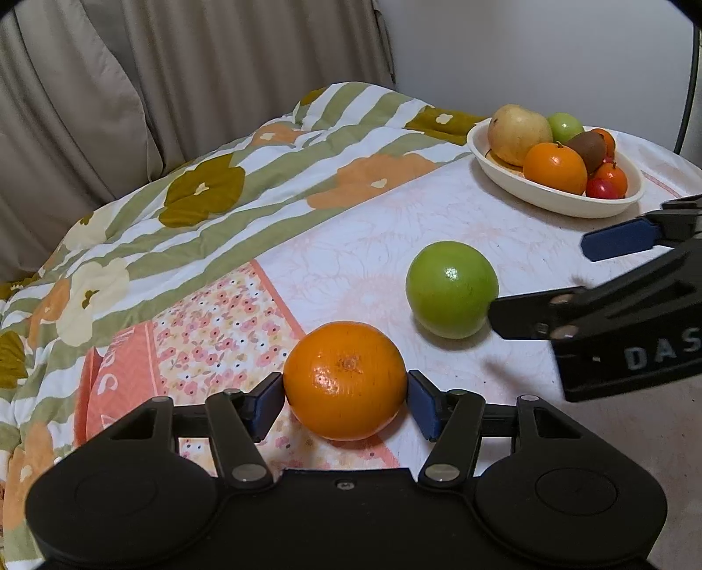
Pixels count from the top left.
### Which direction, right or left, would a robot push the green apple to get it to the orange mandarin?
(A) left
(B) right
(A) left

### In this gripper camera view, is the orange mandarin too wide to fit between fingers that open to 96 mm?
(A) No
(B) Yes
(A) No

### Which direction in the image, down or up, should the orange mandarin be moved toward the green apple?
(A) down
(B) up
(B) up

